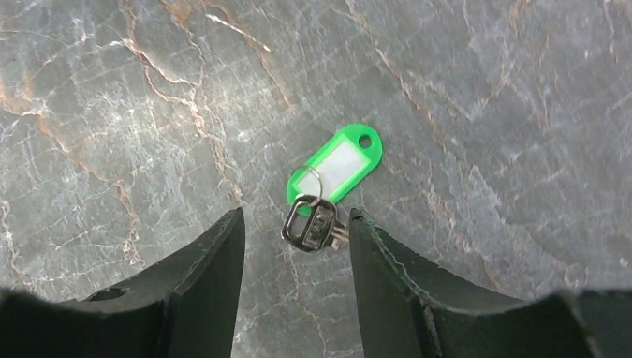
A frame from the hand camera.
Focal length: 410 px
<question>Calculate the distance from the surface at 450,198 to the surface at 631,57.</question>
<answer>Close to 4.1 inches.</answer>
<question>need distance the surface at 84,194 to the surface at 279,155</question>
<answer>The distance is about 3.5 inches.</answer>
<question>Straight-line distance, the surface at 449,349 to the surface at 59,290?</question>
<answer>My estimate is 7.1 inches.</answer>
<question>Distance of the surface at 631,57 from the lens?</question>
<answer>Around 7.4 inches.</answer>
<question>Along the camera's depth axis, how much farther is the surface at 279,155 than the surface at 449,349?</question>
<answer>My estimate is 5.0 inches.</answer>
<question>Give me the depth of the surface at 461,132.</question>
<answer>7.2 inches, roughly.</answer>
<question>Estimate how far from the lens the surface at 450,198 is.</question>
<answer>It's roughly 7.1 inches from the lens.</answer>
